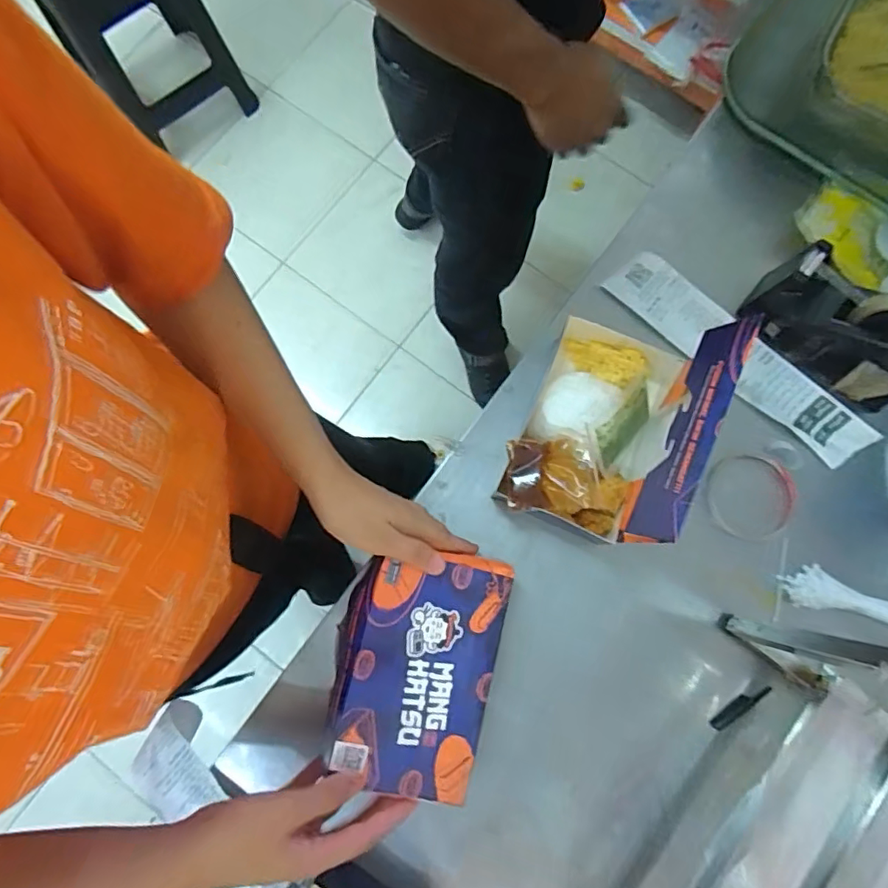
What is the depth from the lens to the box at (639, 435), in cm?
44.7
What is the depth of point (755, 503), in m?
0.510
